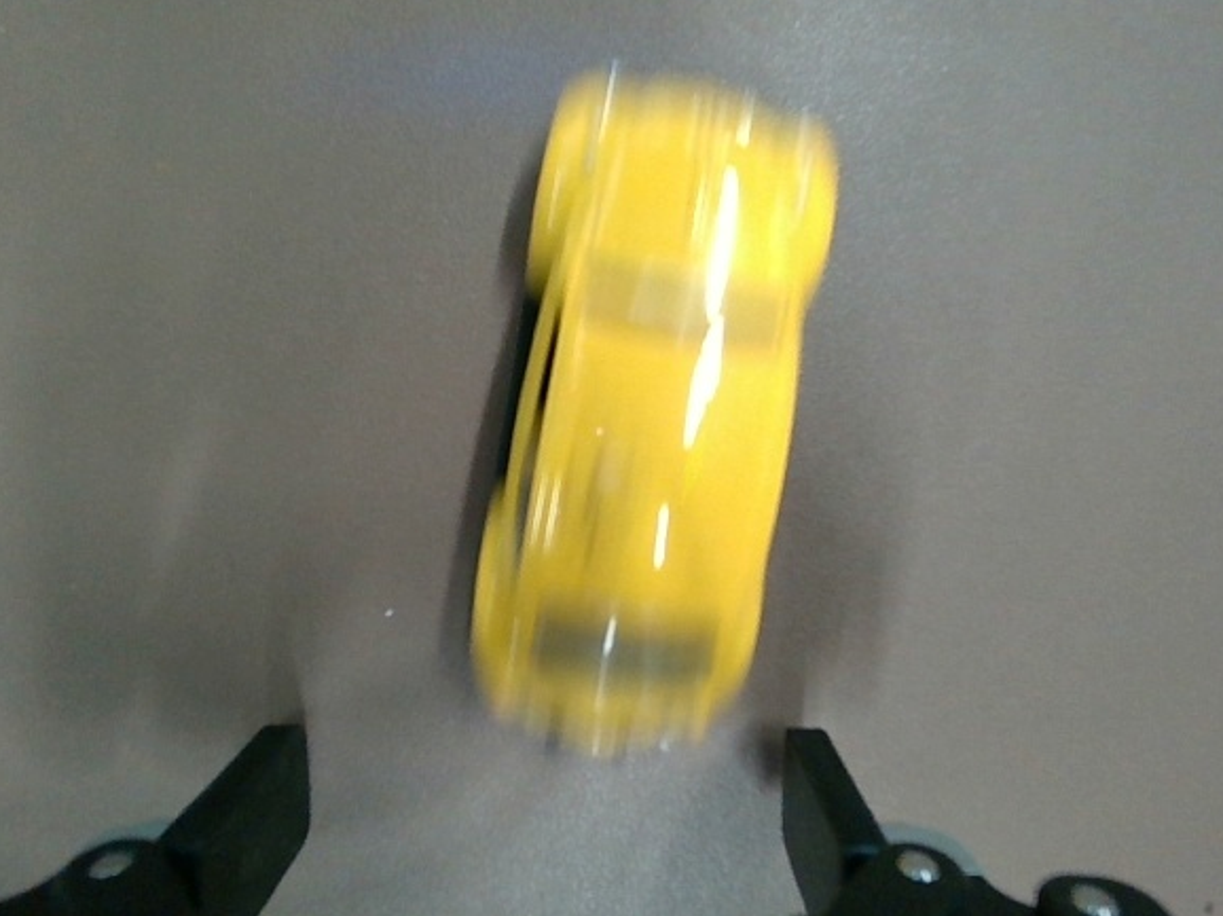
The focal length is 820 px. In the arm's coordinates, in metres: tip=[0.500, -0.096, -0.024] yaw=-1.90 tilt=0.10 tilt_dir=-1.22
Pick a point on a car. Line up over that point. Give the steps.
Car: pixel (652, 413)
Spot straight below the gripper: (552, 745)
Error right in the picture: about 0.014 m
Error up in the picture: about 0.067 m
Picture right, in the arm's axes = (cos(yaw), sin(yaw)) = (cos(-1.90), sin(-1.90)) = (-0.323, -0.946)
Picture up, in the arm's axes = (-sin(yaw), cos(yaw)) = (0.946, -0.323)
Move = error right * picture right + error up * picture up = 0.014 * (-0.323, -0.946) + 0.067 * (0.946, -0.323) = (0.059, -0.035) m
Goal = tip + move = (0.500, -0.096) + (0.059, -0.035) = (0.559, -0.131) m
Length of the move = sqrt(0.059^2 + (-0.035)^2) = 0.069 m
Lined up already (within 0.02 m)? 0.069 >= 0.02, so no
